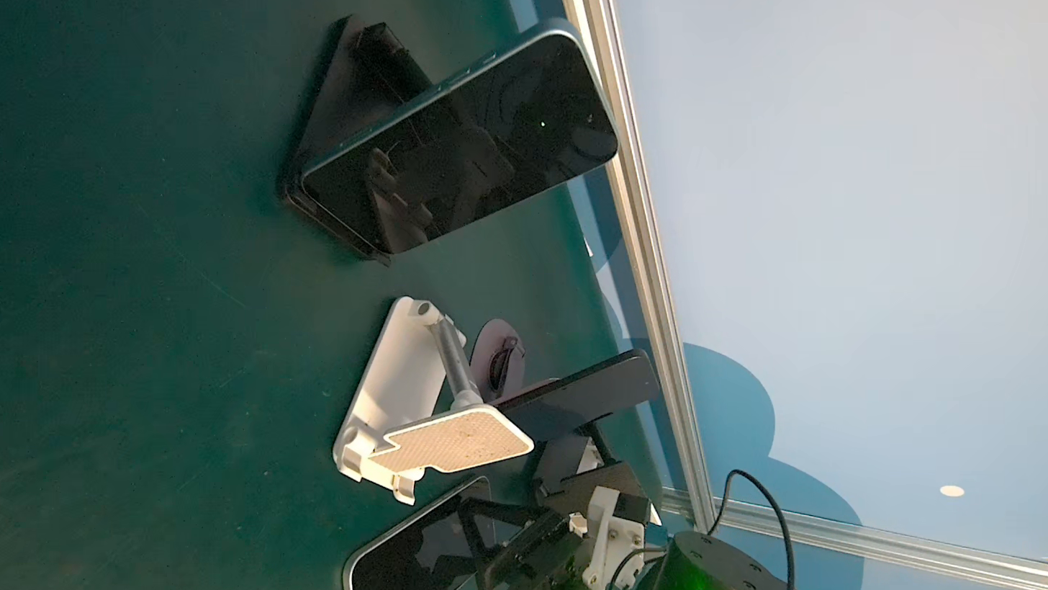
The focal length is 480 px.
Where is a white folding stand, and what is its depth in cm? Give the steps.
Location: (394, 442)
Edges: (335, 460), (468, 372)
Apparent span = √((468 - 335)² + (460 - 372)²) = 159 px
True span ≈ 9.0 cm
Depth = focal length · true span / apparent span = 480 · 9.0 / 159 = 27.2 cm
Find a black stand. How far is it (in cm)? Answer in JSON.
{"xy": [374, 79], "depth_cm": 28.5}
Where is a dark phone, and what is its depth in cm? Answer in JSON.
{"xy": [403, 575], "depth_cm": 33.3}
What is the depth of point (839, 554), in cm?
78.4
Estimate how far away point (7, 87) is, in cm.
16.5
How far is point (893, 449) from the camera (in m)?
0.624
